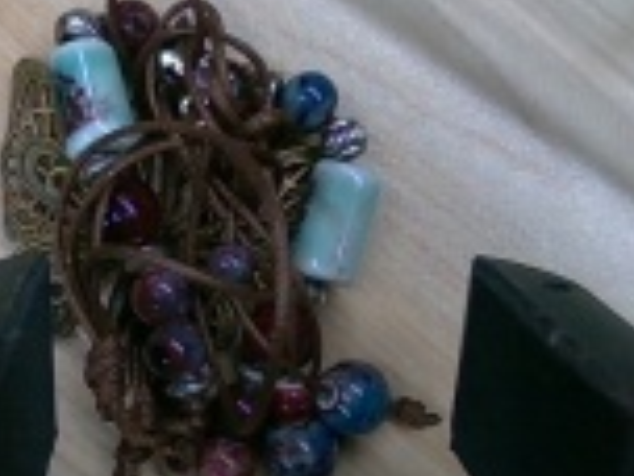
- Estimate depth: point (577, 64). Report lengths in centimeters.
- about 14 cm
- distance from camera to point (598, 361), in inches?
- about 3 in
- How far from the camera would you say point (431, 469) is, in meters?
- about 0.13 m
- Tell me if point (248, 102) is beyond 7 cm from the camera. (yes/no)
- yes
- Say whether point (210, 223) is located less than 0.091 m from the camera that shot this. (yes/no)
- no
